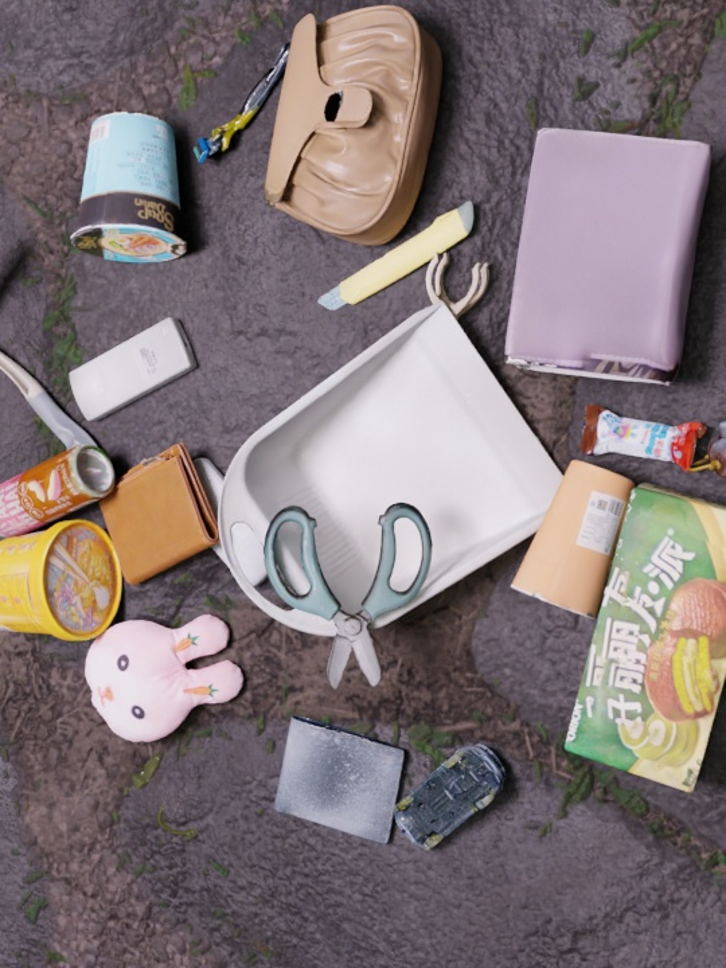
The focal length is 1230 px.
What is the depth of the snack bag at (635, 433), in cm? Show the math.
Opposite edges: (584, 427), (696, 446)
True span across the line of sight ≈ 9.9 cm
Span in the image = √((696 - 584)² + (446 - 427)²) = 114 px
Depth = focal length × true span / span in the image = 1230 × 9.9 / 114 = 106.8 cm
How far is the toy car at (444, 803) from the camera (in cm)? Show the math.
Opposite edges: (405, 836), (498, 754)
True span across the line of sight ≈ 11.3 cm
Span in the image = √((498 - 405)² + (836 - 754)²) = 124 px
Depth = focal length × true span / span in the image = 1230 × 11.3 / 124 = 112.1 cm
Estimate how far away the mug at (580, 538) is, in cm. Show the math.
Opposite edges: (604, 468), (552, 605)
True span across the line of sight ≈ 12.6 cm
Span in the image = √((604 - 552)² + (605 - 468)²) = 147 px
Depth = focal length × true span / span in the image = 1230 × 12.6 / 147 = 105.4 cm
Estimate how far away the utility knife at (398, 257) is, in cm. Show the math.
Opposite edges: (325, 309), (474, 210)
True span across the line of sight ≈ 16.5 cm
Span in the image = √((474 - 325)² + (309 - 210)²) = 179 px
Depth = focal length × true span / span in the image = 1230 × 16.5 / 179 = 113.4 cm
